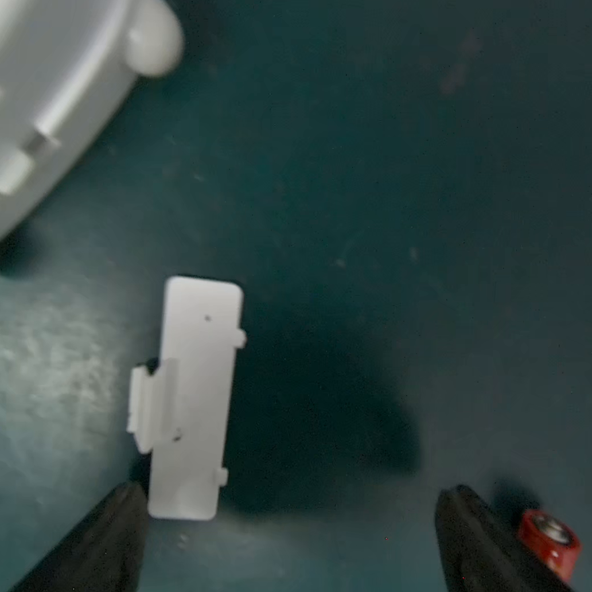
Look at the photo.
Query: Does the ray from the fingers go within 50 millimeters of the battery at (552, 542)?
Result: no
